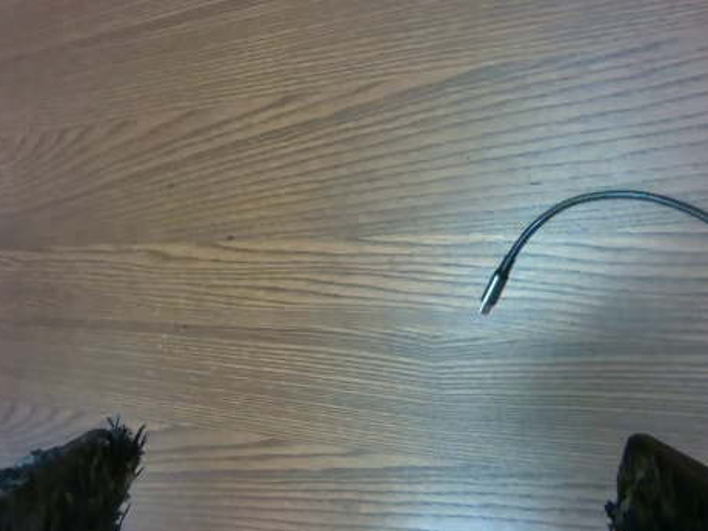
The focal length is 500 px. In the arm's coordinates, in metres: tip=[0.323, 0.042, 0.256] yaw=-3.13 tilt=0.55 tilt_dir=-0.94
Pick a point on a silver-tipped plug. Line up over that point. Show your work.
Silver-tipped plug: pixel (497, 282)
Going straight down, the gripper lands at: (510, 331)
Offset right in the picture ≈ -0.008 m
Offset up in the picture ≈ 0.034 m
Picture right, in the arm's axes = (cos(yaw), sin(yaw)) = (cos(-3.13), sin(-3.13)) = (-1.000, -0.012)
Picture up, in the arm's axes = (-sin(yaw), cos(yaw)) = (0.012, -1.000)
Move = offset right * picture right + offset up * picture up = -0.008 * (-1.000, -0.012) + 0.034 * (0.012, -1.000) = (0.008, -0.034) m
Target = tip + move = (0.323, 0.042) + (0.008, -0.034) = (0.331, 0.008) m
Distance to move = sqrt(0.008^2 + (-0.034)^2) = 0.035 m
Lined up to begin with (within 0.02 m)? 0.035 >= 0.02, so no
